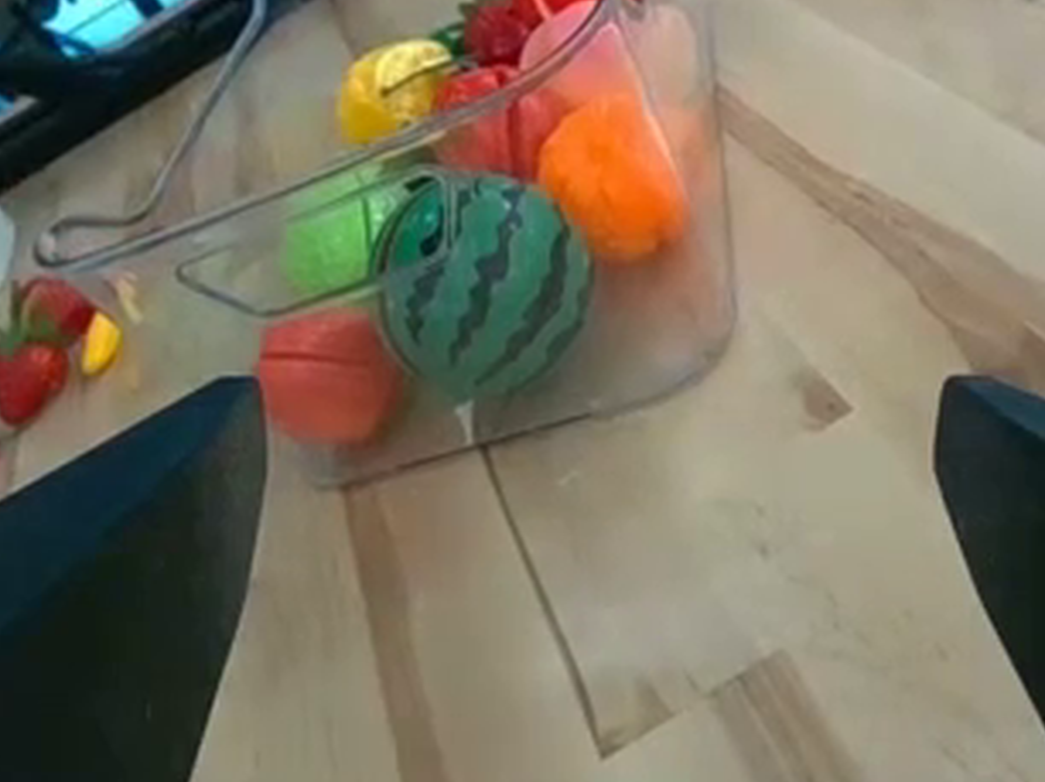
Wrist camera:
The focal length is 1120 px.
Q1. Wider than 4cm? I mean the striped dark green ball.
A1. Yes

